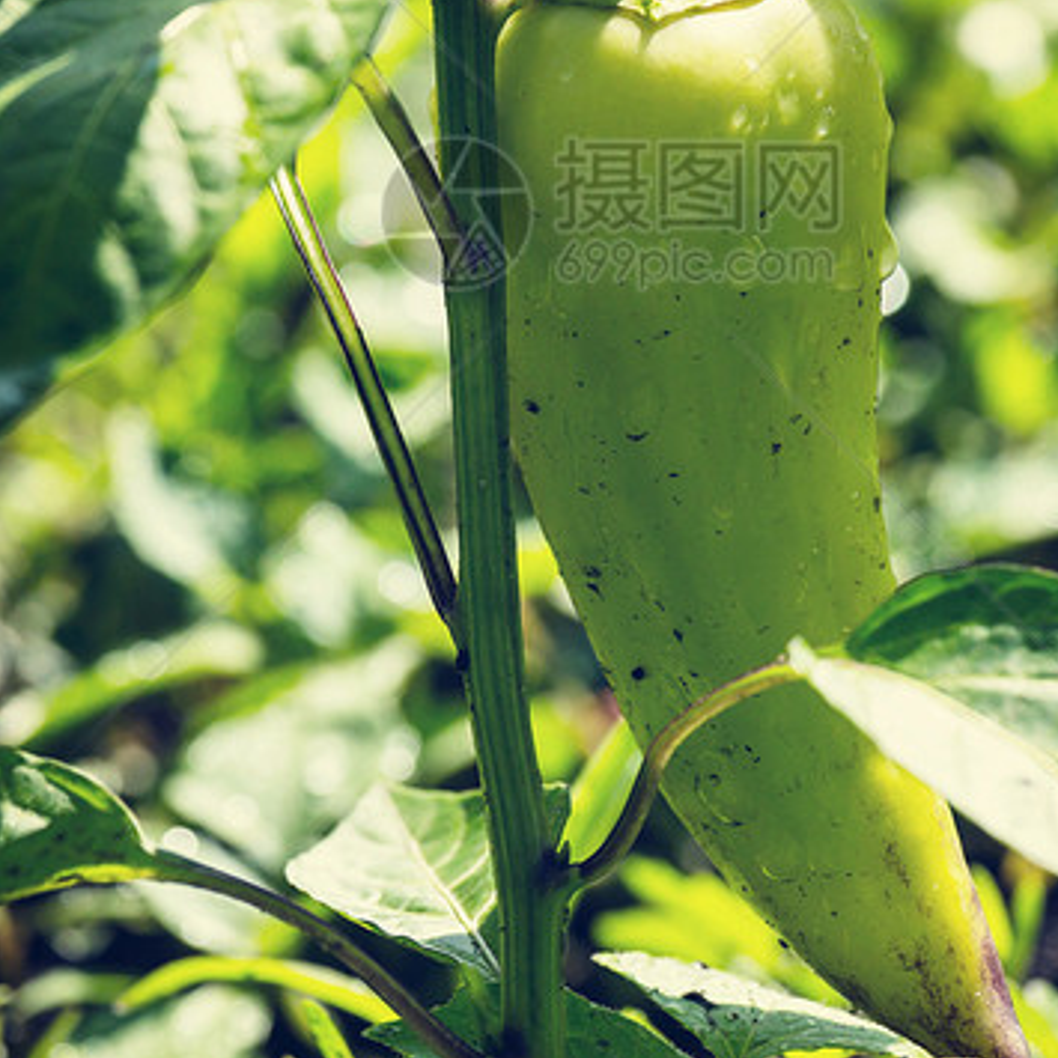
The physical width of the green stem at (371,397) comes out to 0.3cm.
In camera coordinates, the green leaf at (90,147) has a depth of 23.7cm.
